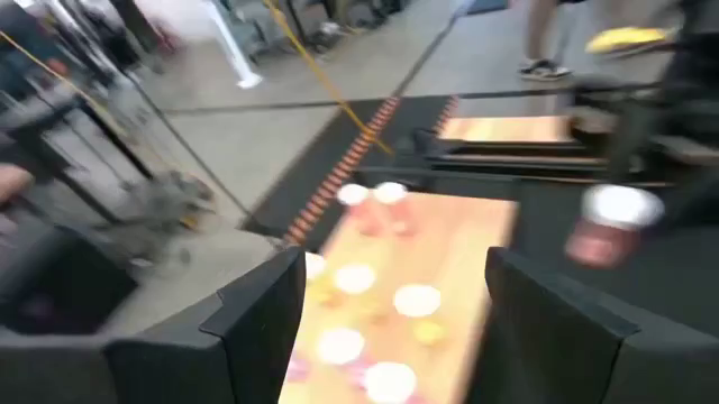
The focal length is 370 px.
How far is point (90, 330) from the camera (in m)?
1.99
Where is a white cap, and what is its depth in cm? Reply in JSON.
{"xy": [625, 208], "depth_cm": 21.1}
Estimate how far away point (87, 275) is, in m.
1.96
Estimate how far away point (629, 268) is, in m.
0.44
